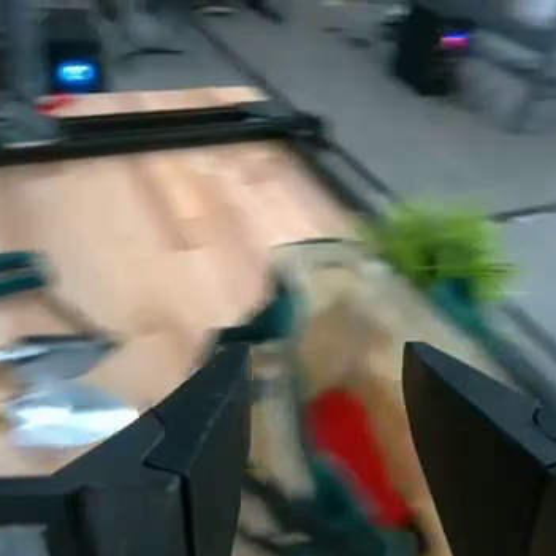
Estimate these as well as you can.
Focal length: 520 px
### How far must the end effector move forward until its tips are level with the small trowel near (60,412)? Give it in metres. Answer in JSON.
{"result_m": 0.191}

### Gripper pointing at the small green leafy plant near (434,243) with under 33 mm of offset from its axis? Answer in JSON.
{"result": false}

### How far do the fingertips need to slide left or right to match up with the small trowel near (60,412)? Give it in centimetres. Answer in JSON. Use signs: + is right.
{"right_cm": -16.1}

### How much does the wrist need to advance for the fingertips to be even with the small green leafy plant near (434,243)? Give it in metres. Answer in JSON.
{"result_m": 0.202}

